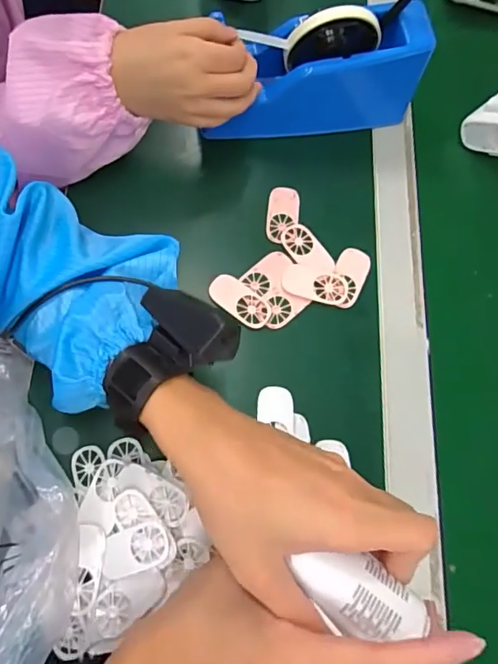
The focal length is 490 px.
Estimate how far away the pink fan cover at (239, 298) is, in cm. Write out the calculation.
Opposite edges: (210, 282), (268, 318)
Actual size: about 6.0 cm
Size in pixels = sqrt((268 - 210)^2 + (318 - 282)^2) = 68 px
Distance = focal length * actual size / size in pixels = 490 * 6.0 / 68 = 43.2 cm
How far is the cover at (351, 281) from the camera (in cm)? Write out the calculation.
Opposite edges: (359, 249), (338, 306)
Actual size: about 5.4 cm
Size in pixels = sqrt((359 - 338)^2 + (306 - 249)^2) = 61 px
Distance = focal length * actual size / size in pixels = 490 * 5.4 / 61 = 43.4 cm
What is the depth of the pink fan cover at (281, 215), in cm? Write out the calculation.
Opposite edges: (283, 187), (278, 244)
Actual size: about 5.5 cm
Size in pixels = sqrt((283 - 278)^2 + (244 - 187)^2) = 57 px
Distance = focal length * actual size / size in pixels = 490 * 5.5 / 57 = 47.3 cm
